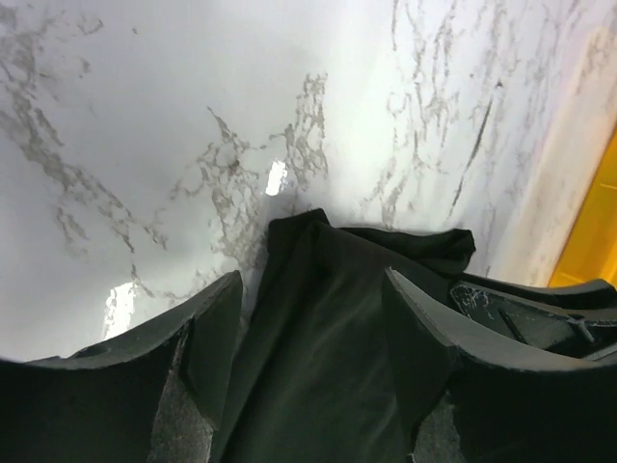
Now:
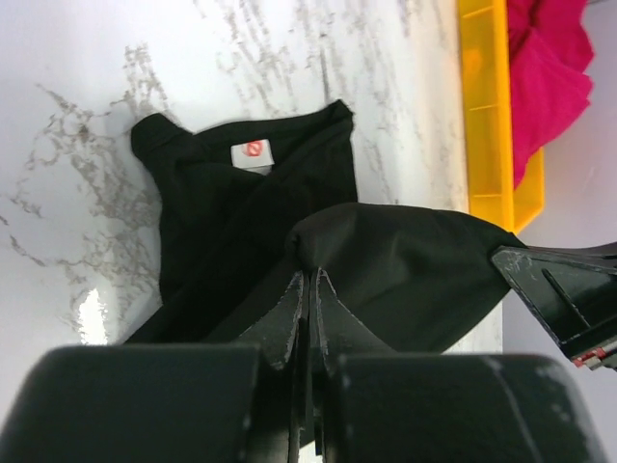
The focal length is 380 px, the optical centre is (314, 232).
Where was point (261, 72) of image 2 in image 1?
[424, 119]
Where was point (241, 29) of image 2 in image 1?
[424, 68]
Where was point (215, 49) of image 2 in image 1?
[391, 88]
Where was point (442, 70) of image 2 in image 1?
[594, 136]
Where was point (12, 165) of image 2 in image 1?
[156, 192]
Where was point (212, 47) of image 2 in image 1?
[389, 85]
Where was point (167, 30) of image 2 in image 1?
[353, 60]
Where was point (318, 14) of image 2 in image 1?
[504, 60]
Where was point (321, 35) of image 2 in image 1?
[498, 84]
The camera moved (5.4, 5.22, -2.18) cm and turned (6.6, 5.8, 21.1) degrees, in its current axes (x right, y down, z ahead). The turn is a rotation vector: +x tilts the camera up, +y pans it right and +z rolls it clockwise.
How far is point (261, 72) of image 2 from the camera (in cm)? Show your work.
Match in image 1: (424, 119)
Lens distortion: small
With the camera's turn undone = (424, 119) rotated by (-6.6, -5.8, -21.1) degrees = (344, 143)
Disparity in x = 344 - 261 = 83 px
Pixels from centre = 344 - 314 = 30 px
Depth = (focal length * move right - pixels from centre * move ahead) / disparity = (380 * 5.4 - 30 * (-2.18)) / 83 = (2052 - (-65.4)) / 83 = 2117.4 / 83 = 25.5 cm
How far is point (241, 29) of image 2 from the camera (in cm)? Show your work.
Match in image 1: (424, 68)
Lens distortion: small
With the camera's turn undone = (424, 68) rotated by (-6.6, -5.8, -21.1) degrees = (326, 99)
Disparity in x = 326 - 241 = 85 px
Pixels from centre = 326 - 314 = 12 px
Depth = (focal length * move right - pixels from centre * move ahead) / disparity = (380 * 5.4 - 12 * (-2.18)) / 85 = (2052 - (-26.16)) / 85 = 2078.16 / 85 = 24.4 cm
